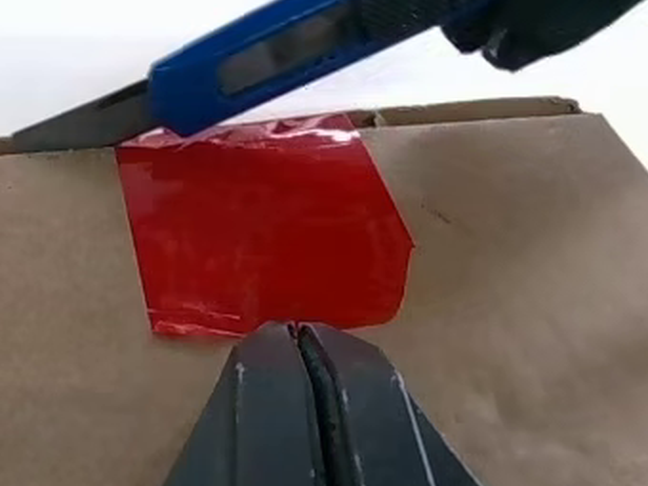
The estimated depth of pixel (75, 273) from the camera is 110 millimetres.
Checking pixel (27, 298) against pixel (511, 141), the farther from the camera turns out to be pixel (511, 141).
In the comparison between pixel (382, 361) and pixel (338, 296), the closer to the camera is pixel (382, 361).
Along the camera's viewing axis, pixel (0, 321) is 102 millimetres out.
